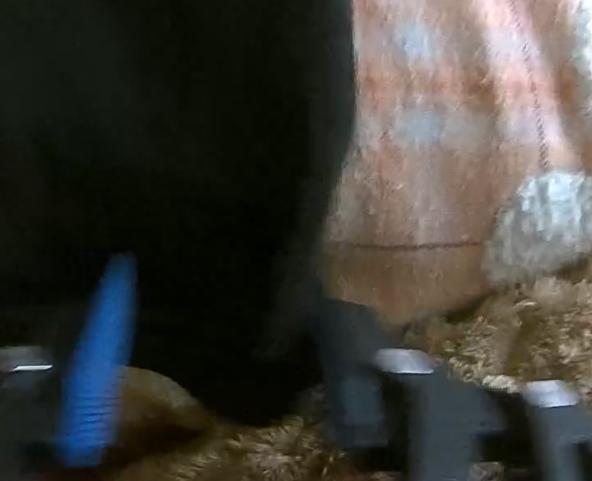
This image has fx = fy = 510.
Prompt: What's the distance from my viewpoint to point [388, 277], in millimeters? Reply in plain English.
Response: The distance from the camera to point [388, 277] is 120 mm.

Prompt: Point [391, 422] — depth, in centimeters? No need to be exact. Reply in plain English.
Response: Seen from the camera, point [391, 422] lies at a depth of 8 cm.

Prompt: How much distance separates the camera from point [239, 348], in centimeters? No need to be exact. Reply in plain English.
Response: From the viewpoint of this photo, point [239, 348] is 11 cm away.

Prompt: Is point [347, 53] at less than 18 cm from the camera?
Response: Yes

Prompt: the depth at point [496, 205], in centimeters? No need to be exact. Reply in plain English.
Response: The distance between the lens and point [496, 205] is 11 cm.

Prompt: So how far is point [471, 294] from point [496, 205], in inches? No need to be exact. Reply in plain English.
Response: Point [471, 294] and point [496, 205] sit about 1 in from each other.

